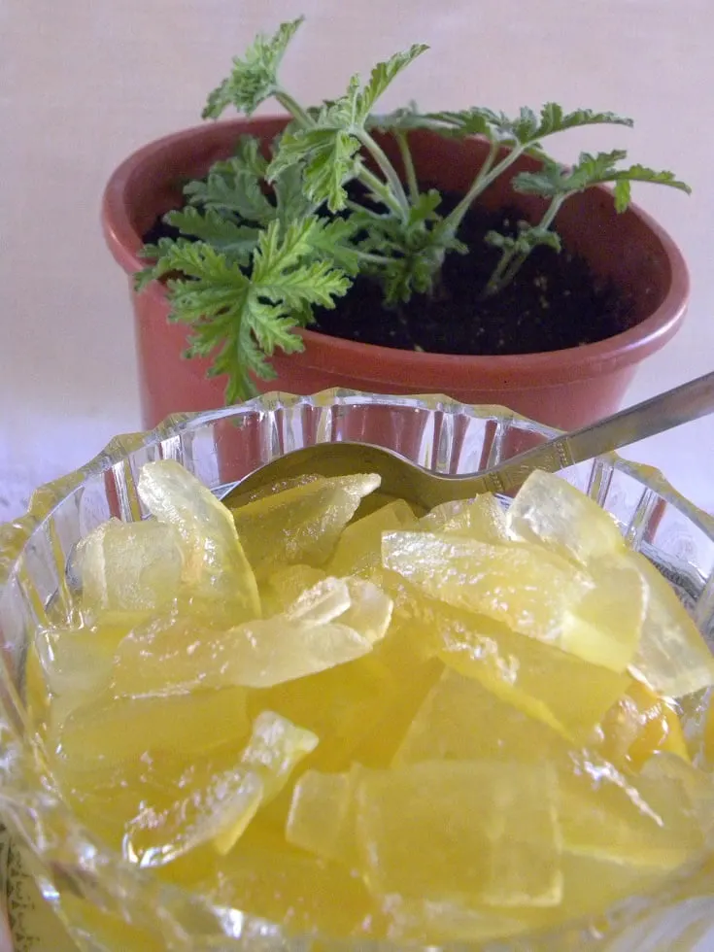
Q: What is the length of the pot rim at (398, 357) at its widest or tallest, whichever is longer, in m? A rough figure will do.
A: 0.14 m
Q: distance camera the yellow candied fruit piece at (255, 644)
(Unit: m) A rough figure will do.
A: 0.25 m
Q: How long is the yellow candied fruit piece at (255, 644), measured along its longest visible side, in m? A rough figure will do.
A: 0.05 m
Q: depth of the pot rim at (398, 357)
(Unit: m) A rough figure will do.
A: 0.34 m
